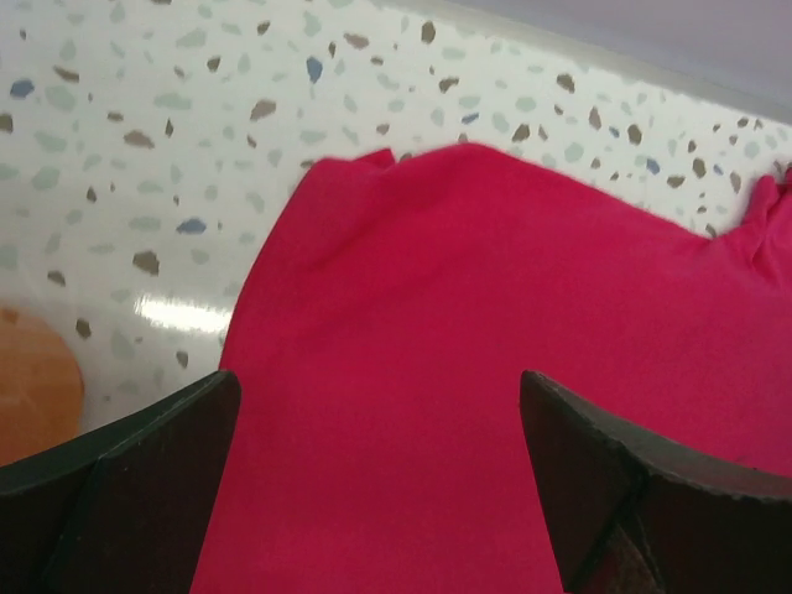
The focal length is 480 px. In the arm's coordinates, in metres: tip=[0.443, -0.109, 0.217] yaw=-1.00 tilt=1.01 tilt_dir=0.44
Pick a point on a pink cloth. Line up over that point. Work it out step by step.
Pink cloth: pixel (416, 281)
Going straight down, the gripper lands at: (333, 377)
Offset right in the picture ≈ 0.060 m
Offset up in the picture ≈ 0.072 m
Picture right, in the arm's axes = (cos(yaw), sin(yaw)) = (cos(-1.00), sin(-1.00)) = (0.540, -0.841)
Picture up, in the arm's axes = (-sin(yaw), cos(yaw)) = (0.841, 0.540)
Move = offset right · picture right + offset up · picture up = 0.060 · (0.540, -0.841) + 0.072 · (0.841, 0.540) = (0.093, -0.012) m
Target = tip + move = (0.443, -0.109) + (0.093, -0.012) = (0.536, -0.121) m
Distance to move = √(0.093² + (-0.012)²) = 0.094 m
Lined up already (within 0.02 m)? 0.094 ≥ 0.02, so no
